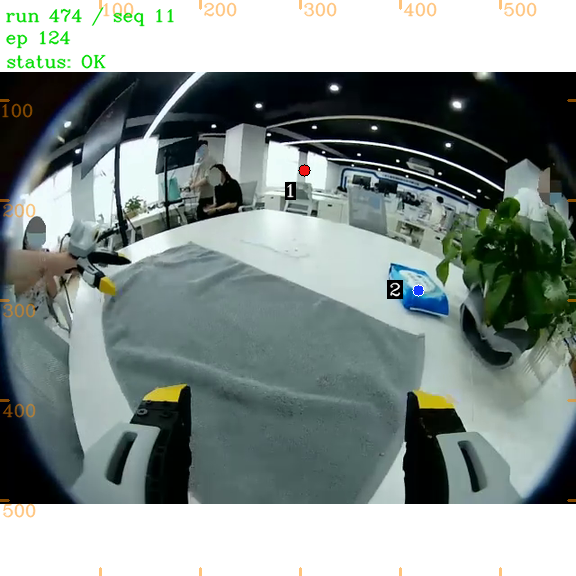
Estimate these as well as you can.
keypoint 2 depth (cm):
31.9
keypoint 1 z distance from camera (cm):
509.7
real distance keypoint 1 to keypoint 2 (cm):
639.8
